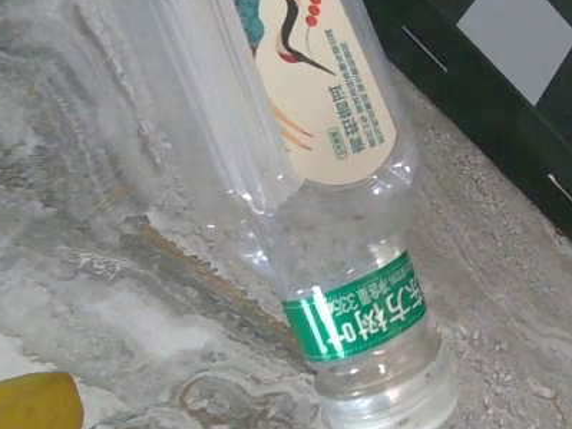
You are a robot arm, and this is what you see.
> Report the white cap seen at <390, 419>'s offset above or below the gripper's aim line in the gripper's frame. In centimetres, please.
4.8 cm down
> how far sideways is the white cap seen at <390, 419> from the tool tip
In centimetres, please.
0.9 cm right
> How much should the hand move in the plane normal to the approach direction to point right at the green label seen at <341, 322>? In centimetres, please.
0.4 cm left / 2.4 cm down
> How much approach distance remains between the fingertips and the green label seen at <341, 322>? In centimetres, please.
5.0 cm
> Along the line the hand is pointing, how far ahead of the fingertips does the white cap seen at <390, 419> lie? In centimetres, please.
4.0 cm
